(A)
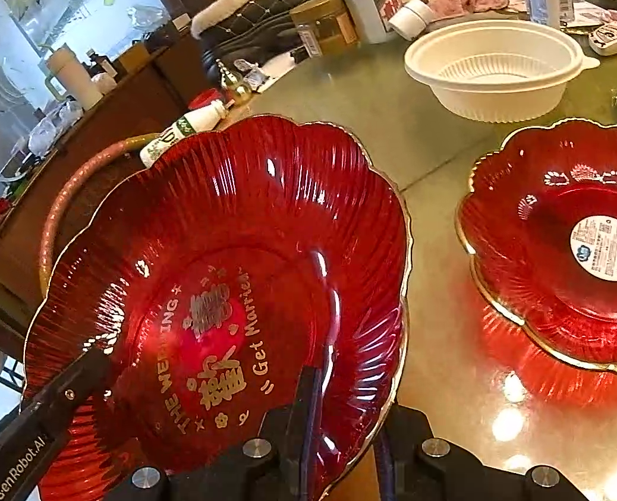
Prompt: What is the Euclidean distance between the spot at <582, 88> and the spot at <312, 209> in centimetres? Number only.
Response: 28.5

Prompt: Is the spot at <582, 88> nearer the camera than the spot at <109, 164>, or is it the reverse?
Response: spot at <582, 88>

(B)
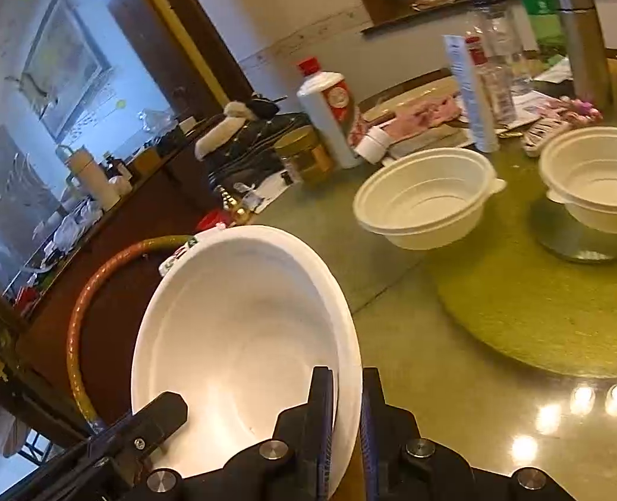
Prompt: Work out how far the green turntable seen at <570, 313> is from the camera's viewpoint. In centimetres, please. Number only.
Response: 22.5

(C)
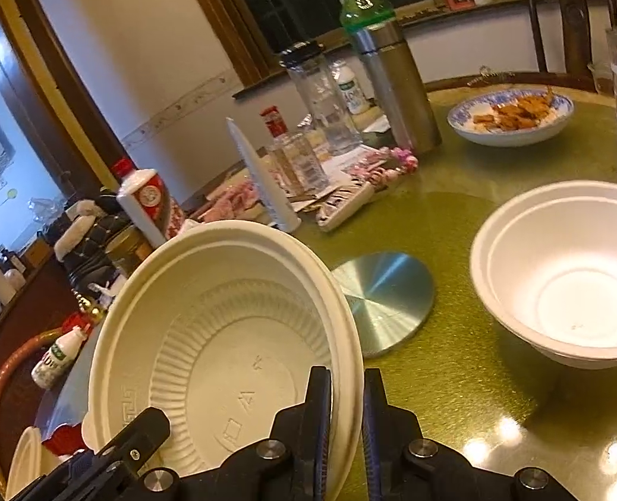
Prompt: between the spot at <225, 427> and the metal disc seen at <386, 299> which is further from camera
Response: metal disc seen at <386, 299>

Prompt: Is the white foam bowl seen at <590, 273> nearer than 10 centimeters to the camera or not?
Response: no

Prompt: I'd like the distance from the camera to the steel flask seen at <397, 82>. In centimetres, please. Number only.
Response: 43.5

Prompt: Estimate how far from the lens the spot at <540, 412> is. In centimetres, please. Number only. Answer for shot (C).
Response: 18.1

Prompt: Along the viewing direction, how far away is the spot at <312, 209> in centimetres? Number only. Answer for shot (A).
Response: 16.6

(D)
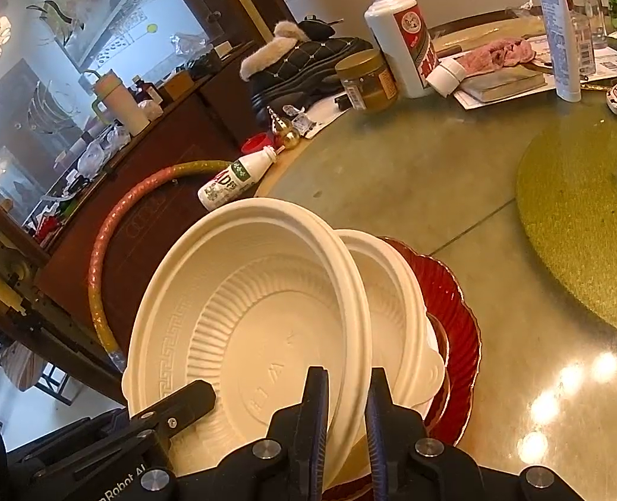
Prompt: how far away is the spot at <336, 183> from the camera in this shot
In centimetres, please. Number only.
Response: 47.0

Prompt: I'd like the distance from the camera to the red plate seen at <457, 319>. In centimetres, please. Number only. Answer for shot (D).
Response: 18.7

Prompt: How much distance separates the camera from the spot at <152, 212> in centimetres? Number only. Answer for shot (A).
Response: 19.5

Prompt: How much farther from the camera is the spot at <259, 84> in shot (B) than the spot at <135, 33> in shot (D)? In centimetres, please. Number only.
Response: 80.1

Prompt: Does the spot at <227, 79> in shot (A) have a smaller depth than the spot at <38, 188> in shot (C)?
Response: yes

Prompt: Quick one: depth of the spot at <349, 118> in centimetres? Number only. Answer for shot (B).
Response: 53.2

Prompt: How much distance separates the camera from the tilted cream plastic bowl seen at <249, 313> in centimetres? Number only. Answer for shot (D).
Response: 19.2

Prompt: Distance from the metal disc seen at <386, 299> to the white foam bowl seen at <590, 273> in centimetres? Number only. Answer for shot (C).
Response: 16.7

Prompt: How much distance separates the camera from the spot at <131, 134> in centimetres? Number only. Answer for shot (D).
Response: 116.8

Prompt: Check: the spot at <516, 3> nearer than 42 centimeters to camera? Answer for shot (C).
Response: no

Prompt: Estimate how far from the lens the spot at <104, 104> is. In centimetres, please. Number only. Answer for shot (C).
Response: 176.3

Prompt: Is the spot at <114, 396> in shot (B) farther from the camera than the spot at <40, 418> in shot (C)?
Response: yes

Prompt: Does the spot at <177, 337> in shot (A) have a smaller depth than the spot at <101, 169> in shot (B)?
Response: yes

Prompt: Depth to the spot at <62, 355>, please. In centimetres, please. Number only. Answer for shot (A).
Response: 16.3

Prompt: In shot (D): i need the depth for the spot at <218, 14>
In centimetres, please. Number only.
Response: 139.2

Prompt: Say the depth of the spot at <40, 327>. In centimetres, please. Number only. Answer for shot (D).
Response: 93.7

